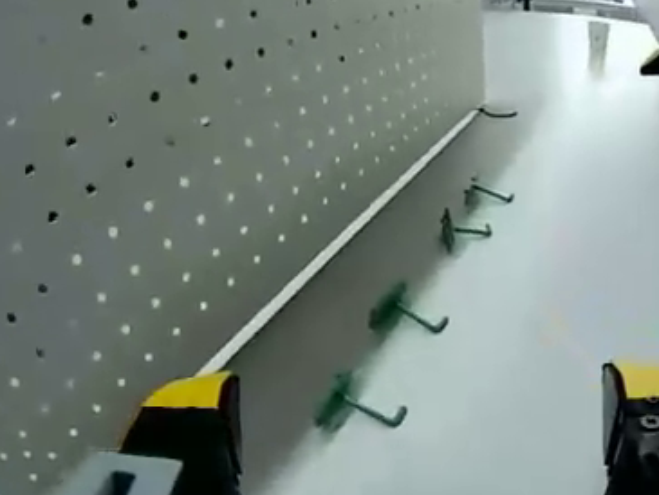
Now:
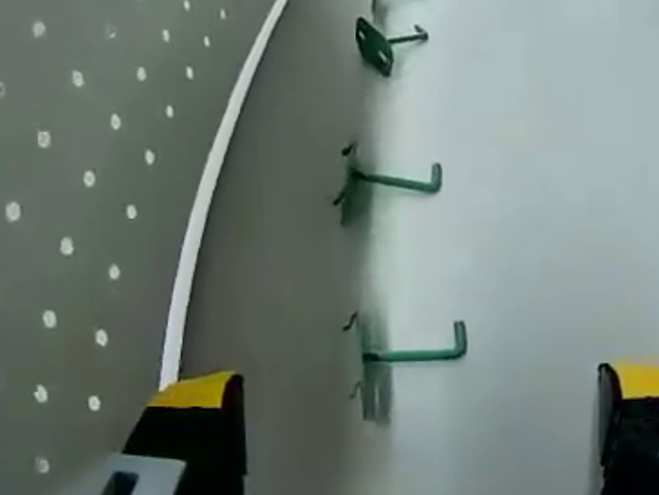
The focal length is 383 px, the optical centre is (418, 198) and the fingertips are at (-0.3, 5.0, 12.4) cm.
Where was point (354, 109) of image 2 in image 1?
[416, 266]
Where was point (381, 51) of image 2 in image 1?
[449, 235]
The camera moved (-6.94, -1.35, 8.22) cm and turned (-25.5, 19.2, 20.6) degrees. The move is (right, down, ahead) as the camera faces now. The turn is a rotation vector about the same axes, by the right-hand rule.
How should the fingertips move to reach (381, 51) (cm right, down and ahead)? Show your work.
Same point in image 1: (449, 235)
Lens distortion: small
Corrected for the turn = (449, 235) rotated by (25.5, -19.2, -20.6) degrees = (296, 70)
Disparity in x = 296 - 381 = -85 px
Pixels from centre = 296 - 418 = -122 px
Depth = (focal length · move right - pixels from centre · move ahead) / disparity = (383 · (-6.94) - (-122) · 8.22) / (-85) = (-2658.02 - (-1002.84)) / (-85) = -1655.18 / (-85) = 19.5 cm
Right of the camera ≈ -2.0 cm
Down from the camera ≈ -7.9 cm
Offset = (right, down, depth) - fingertips = (-2.0, -7.9, 19.5) - (-0.3, 5.0, 12.4) = (-1.7, -12.9, 7.1) cm
If I closed now, would that point be between the fingertips? no
